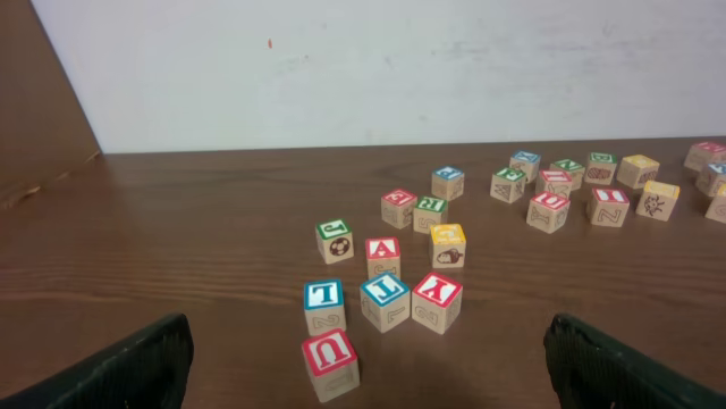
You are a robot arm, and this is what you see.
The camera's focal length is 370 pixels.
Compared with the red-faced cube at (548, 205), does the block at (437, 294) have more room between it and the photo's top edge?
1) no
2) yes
2
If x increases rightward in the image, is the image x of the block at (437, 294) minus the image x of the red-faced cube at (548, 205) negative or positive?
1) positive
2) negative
2
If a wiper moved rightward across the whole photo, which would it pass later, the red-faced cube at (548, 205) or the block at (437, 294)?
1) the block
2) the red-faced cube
2
